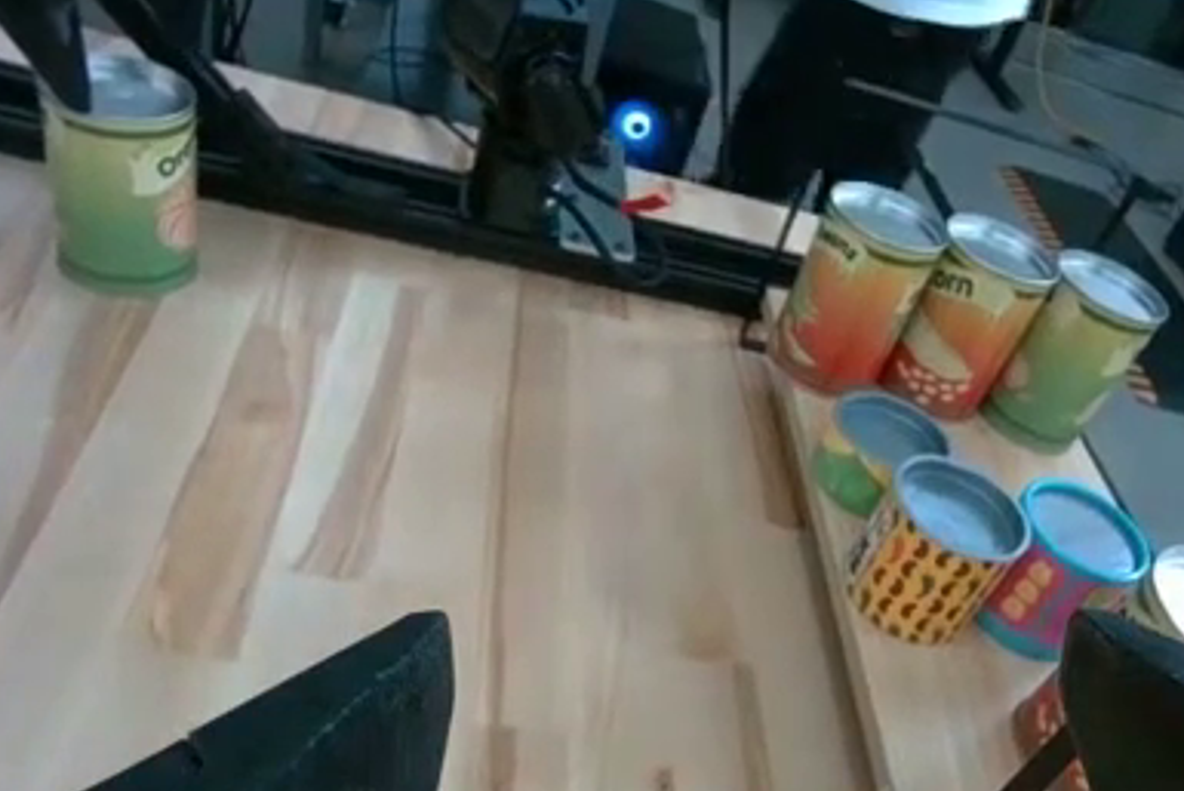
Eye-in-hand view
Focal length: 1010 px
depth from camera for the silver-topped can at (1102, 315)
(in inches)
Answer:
21.2 inches from the camera.
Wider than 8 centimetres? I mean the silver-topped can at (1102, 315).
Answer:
no
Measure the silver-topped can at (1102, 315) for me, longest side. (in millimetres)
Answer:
It comes to about 111 millimetres.
